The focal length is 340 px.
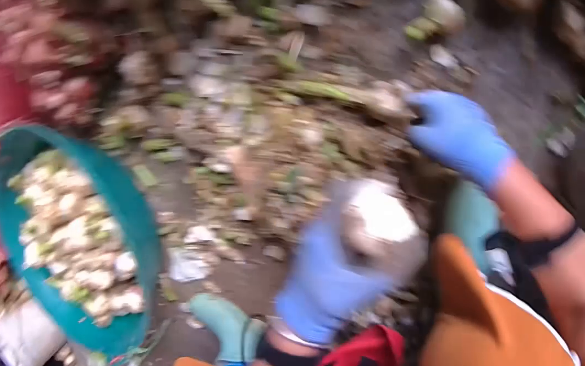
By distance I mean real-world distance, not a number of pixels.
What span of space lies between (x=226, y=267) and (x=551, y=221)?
0.567 meters

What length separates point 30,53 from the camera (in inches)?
16.06

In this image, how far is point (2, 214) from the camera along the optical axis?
0.617 metres

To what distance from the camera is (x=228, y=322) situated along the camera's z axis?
0.651 m

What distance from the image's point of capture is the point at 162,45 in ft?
1.468

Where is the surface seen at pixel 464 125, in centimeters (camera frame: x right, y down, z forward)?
(18.3, -6.1, 32.2)

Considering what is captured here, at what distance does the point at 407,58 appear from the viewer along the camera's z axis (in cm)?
45.3

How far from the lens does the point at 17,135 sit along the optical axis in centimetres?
67.4

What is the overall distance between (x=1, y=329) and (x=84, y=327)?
62.6 centimetres

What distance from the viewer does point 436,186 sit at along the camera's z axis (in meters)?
0.458

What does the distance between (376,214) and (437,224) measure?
286mm

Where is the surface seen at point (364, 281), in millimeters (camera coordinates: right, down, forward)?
(56, 75, 246)

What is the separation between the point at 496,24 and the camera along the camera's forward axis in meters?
0.391

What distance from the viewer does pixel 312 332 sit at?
0.896 feet

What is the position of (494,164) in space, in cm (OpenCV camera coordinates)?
(20.7, -1.9, 30.2)
